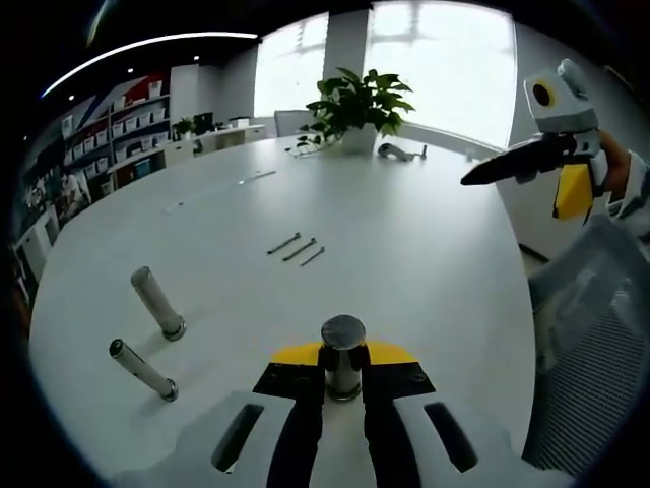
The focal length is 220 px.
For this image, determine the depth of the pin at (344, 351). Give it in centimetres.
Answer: 8.3 cm.
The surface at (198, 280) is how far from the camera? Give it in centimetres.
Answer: 18.9 cm.
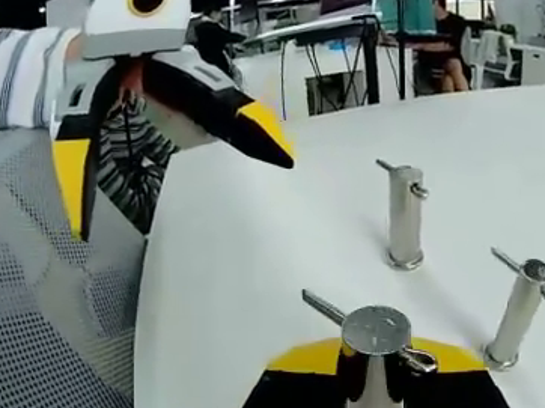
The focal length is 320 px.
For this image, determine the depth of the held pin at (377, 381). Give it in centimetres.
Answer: 7.7 cm.
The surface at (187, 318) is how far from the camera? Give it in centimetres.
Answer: 19.4 cm.
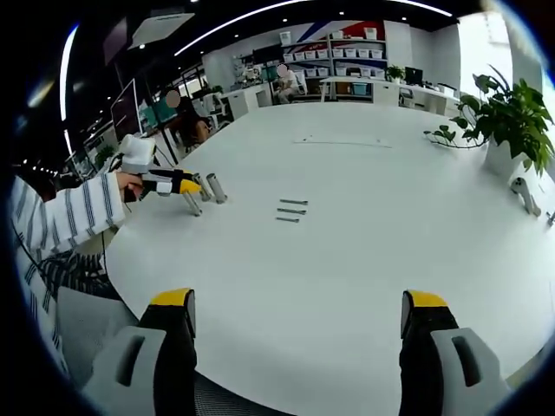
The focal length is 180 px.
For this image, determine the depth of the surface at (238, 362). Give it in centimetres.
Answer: 15.0 cm.
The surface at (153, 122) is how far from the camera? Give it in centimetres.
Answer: 137.4 cm.
